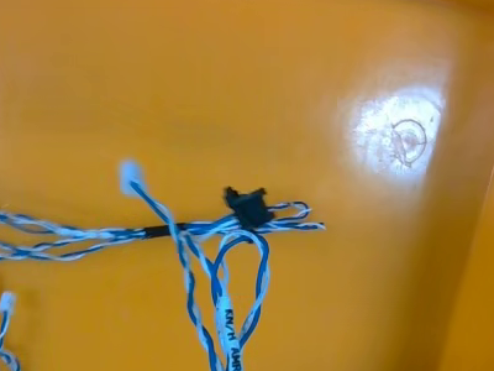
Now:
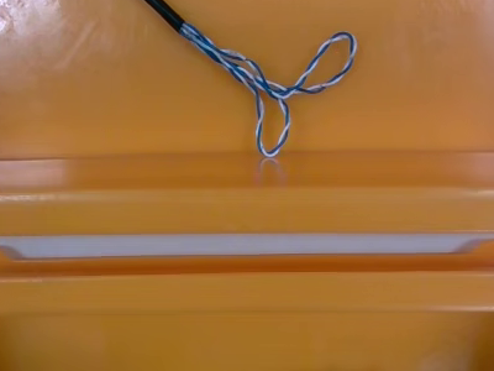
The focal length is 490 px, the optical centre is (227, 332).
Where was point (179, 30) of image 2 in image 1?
out of view
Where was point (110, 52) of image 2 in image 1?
out of view
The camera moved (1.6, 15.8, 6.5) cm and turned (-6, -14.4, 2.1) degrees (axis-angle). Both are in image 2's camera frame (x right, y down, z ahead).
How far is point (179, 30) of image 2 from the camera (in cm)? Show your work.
Same point in image 1: out of view, so can't triangulate
Estimated depth ~ 18.6 cm
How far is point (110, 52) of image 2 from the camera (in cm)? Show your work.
Same point in image 1: out of view, so can't triangulate
Estimated depth ~ 19.5 cm
